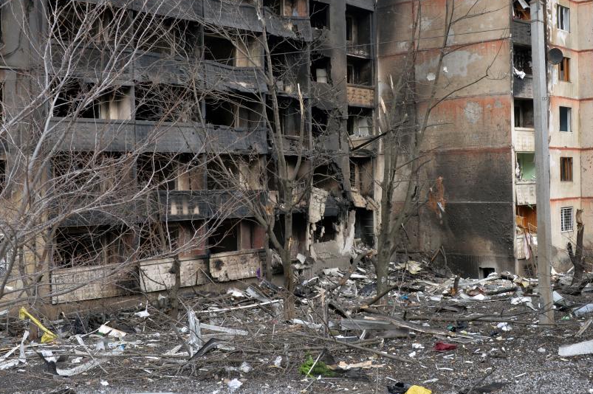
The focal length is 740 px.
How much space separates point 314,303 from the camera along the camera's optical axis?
1655cm

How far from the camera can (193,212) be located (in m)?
23.1

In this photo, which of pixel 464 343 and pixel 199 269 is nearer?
pixel 464 343

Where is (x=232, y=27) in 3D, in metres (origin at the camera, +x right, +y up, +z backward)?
(-2.06, 5.45, -23.86)

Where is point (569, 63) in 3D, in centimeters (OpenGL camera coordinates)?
(1192, 581, -3206)

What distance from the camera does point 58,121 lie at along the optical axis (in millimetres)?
6641

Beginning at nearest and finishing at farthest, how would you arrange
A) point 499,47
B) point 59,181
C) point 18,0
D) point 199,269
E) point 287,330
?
1. point 59,181
2. point 287,330
3. point 18,0
4. point 199,269
5. point 499,47

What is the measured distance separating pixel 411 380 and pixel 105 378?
4.64 meters

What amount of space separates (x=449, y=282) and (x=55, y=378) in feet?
59.7

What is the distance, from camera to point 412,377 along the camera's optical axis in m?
10.9

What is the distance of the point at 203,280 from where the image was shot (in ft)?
77.5

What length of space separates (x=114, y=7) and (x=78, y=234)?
253 inches

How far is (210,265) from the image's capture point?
23.8m

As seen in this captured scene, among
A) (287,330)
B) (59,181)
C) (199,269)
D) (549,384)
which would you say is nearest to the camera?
(59,181)

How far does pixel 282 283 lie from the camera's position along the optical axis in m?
25.8

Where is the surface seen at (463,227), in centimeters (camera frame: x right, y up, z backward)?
(656, -120, -2904)

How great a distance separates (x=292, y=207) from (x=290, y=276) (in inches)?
74.4

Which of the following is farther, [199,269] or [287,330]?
[199,269]

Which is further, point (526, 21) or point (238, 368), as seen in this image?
point (526, 21)

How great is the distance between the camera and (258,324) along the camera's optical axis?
15250 millimetres

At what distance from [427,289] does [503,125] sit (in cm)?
744

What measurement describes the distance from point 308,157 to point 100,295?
805cm

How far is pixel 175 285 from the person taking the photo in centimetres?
1812
